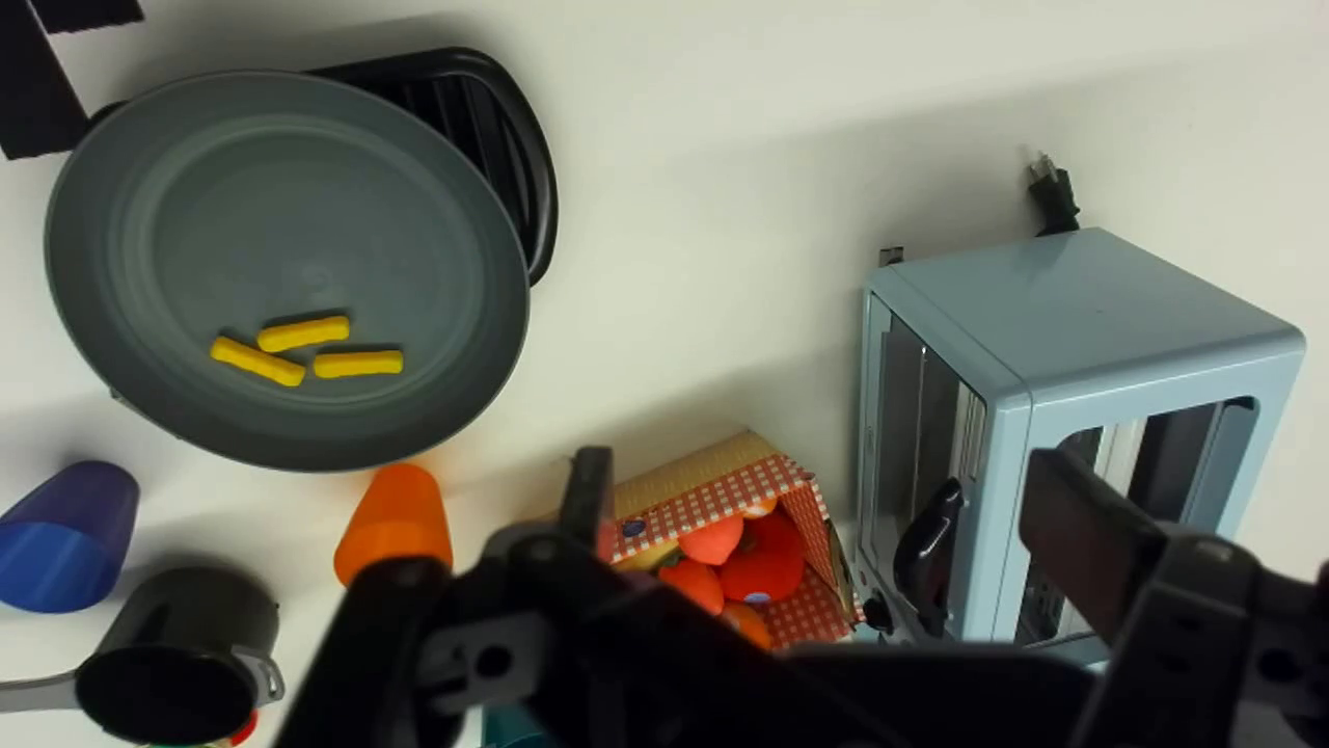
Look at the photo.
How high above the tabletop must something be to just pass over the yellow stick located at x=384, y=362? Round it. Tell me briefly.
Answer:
Its top is 5cm up.
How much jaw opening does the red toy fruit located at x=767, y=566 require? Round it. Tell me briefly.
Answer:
The red toy fruit located at x=767, y=566: about 6cm.
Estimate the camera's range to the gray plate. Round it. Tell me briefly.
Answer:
Depth: 43cm.
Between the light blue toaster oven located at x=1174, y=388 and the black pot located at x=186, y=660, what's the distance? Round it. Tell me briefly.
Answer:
About 69cm.
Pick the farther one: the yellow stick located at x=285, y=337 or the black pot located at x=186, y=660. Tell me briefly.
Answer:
That's the black pot.
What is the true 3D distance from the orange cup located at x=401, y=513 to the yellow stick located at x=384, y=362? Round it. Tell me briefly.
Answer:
About 11cm apart.
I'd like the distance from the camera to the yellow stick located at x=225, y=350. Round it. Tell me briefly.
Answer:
That's 45cm.
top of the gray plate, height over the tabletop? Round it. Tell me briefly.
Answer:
It reaches 7cm.
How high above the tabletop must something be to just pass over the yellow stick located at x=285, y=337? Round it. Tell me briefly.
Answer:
It reaches 5cm.
